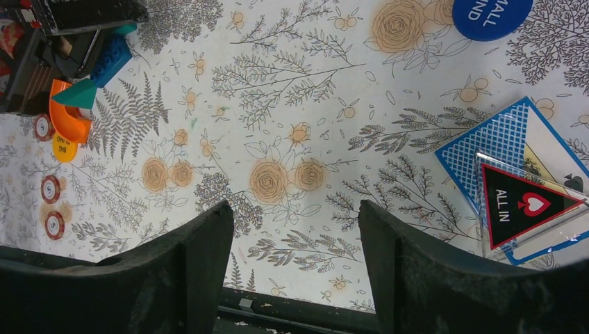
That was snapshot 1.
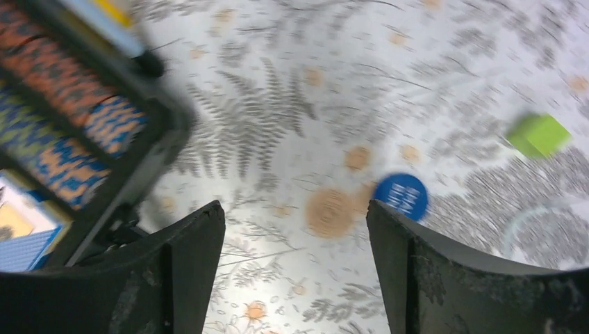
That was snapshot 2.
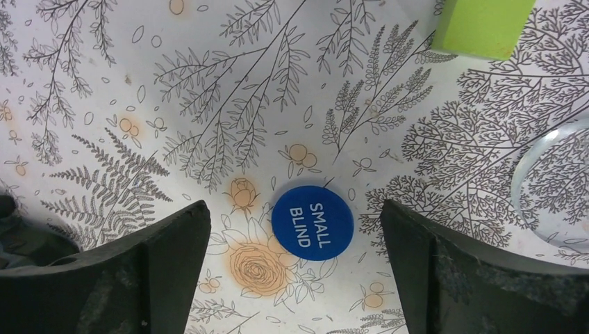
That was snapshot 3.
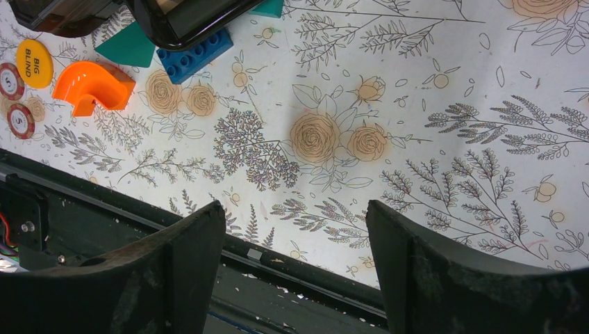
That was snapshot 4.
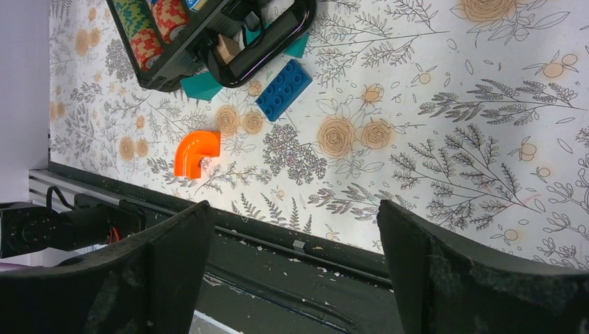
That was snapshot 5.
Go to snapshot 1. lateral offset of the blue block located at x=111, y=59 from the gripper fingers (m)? left 0.217
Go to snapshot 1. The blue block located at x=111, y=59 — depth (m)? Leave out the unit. 0.348
